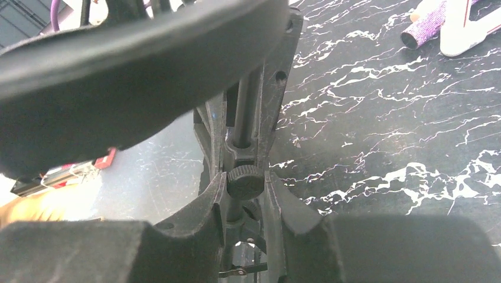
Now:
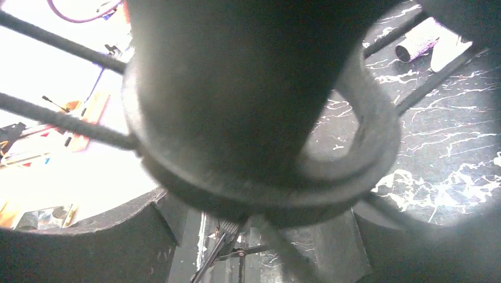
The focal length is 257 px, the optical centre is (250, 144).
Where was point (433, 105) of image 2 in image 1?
[446, 91]
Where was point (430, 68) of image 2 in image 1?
[440, 51]
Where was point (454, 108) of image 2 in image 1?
[469, 91]
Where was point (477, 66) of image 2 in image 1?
[493, 43]
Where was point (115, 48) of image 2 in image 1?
hidden
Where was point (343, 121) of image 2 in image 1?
[351, 117]
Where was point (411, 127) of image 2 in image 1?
[423, 116]
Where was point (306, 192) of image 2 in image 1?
moved
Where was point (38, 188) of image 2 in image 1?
[72, 205]
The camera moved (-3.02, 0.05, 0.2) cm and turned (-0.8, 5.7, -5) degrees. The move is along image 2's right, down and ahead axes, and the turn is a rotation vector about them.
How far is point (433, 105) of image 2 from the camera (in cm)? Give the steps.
Match in image 1: (446, 91)
Lens distortion: small
Corrected for the turn = (446, 91) rotated by (0.8, -5.7, 5) degrees = (412, 106)
Parallax in x = 412 - 433 = -21 px
Pixels from centre = 412 - 250 = 162 px
Depth = (focal length · move right - pixels from centre · move ahead) / parallax = (257 · (-3.02) - 162 · 0.2) / (-21) = (-776.14 - 32.4) / (-21) = -808.54 / (-21) = 38.5 cm
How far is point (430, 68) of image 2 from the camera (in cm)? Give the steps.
Match in image 1: (440, 51)
Lens distortion: small
Corrected for the turn = (440, 51) rotated by (0.8, -5.7, 5) degrees = (411, 68)
Parallax in x = 411 - 430 = -19 px
Pixels from centre = 411 - 250 = 161 px
Depth = (focal length · move right - pixels from centre · move ahead) / parallax = (257 · (-3.02) - 161 · 0.2) / (-19) = (-776.14 - 32.2) / (-19) = -808.34 / (-19) = 42.5 cm
